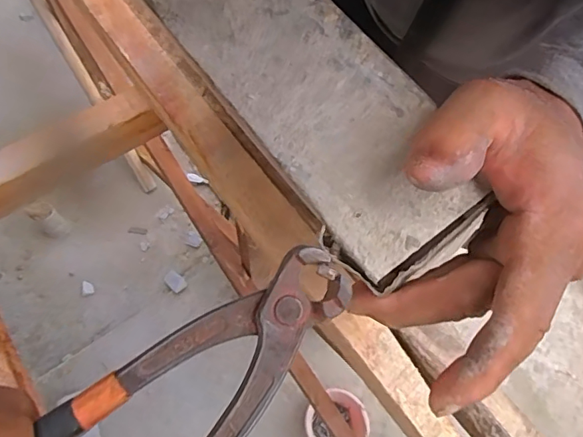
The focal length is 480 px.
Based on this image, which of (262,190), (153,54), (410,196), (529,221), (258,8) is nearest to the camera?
(529,221)

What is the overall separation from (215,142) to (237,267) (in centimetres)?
92.8

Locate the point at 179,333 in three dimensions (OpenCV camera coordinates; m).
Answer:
(-0.045, 0.046, 0.197)

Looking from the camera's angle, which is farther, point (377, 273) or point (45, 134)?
point (45, 134)

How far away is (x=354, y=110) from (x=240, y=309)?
0.102m

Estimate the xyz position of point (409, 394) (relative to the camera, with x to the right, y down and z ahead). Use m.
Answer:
(0.106, 0.158, 0.457)

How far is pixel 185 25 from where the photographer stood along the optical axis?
24.0 centimetres

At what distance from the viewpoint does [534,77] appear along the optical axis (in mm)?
220

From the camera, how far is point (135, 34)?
591 millimetres

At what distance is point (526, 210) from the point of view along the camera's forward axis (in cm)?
18.2

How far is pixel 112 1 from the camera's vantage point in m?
0.609

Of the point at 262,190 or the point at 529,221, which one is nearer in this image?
the point at 529,221

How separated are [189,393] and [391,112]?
7.788 ft

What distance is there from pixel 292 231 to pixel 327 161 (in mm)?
296

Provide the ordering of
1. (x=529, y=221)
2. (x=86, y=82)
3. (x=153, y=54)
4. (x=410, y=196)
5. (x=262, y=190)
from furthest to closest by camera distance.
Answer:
(x=86, y=82) > (x=153, y=54) > (x=262, y=190) > (x=410, y=196) > (x=529, y=221)

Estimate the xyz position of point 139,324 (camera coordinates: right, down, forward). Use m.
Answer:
(-0.723, 0.498, 2.340)

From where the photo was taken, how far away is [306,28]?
0.769 feet

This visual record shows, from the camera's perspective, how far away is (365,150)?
214mm

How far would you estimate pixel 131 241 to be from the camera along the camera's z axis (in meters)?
2.575

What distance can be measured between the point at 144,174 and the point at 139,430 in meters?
1.266

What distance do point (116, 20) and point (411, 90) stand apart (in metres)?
0.508

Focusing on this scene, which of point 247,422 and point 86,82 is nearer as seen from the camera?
point 247,422

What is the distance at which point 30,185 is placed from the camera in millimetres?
607
